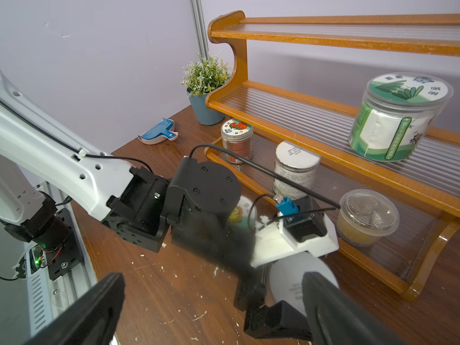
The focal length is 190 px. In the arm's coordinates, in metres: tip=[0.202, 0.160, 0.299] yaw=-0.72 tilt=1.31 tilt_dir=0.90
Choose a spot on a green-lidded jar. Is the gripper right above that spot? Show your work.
Green-lidded jar: pixel (406, 98)
Where the gripper would land: below the picture
Error right in the picture: about 0.235 m
Error up in the picture: about 0.192 m
Picture right, in the arm's axes = (cos(yaw), sin(yaw)) = (cos(-0.72), sin(-0.72)) = (0.752, -0.659)
Picture up, in the arm's axes = (-sin(yaw), cos(yaw)) = (0.659, 0.752)
Move = error right * picture right + error up * picture up = 0.235 * (0.752, -0.659) + 0.192 * (0.659, 0.752) = (0.303, -0.010) m
Goal = tip + move = (0.202, 0.160) + (0.303, -0.010) = (0.505, 0.150) m
Length of the move = sqrt(0.303^2 + (-0.010)^2) = 0.303 m
Lined up (within 0.02 m)? 0.303 >= 0.02, so no
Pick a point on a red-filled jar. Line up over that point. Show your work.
Red-filled jar: pixel (237, 132)
Where the gripper would land: below the picture
Error right in the picture: about 0.049 m
Error up in the picture: about 0.385 m
Picture right, in the arm's axes = (cos(yaw), sin(yaw)) = (cos(-0.72), sin(-0.72)) = (0.752, -0.659)
Picture up, in the arm's axes = (-sin(yaw), cos(yaw)) = (0.659, 0.752)
Move = error right * picture right + error up * picture up = 0.049 * (0.752, -0.659) + 0.385 * (0.659, 0.752) = (0.291, 0.257) m
Goal = tip + move = (0.202, 0.160) + (0.291, 0.257) = (0.493, 0.417) m
Length of the move = sqrt(0.291^2 + 0.257^2) = 0.388 m
Lined up already (within 0.02 m)? 0.388 >= 0.02, so no
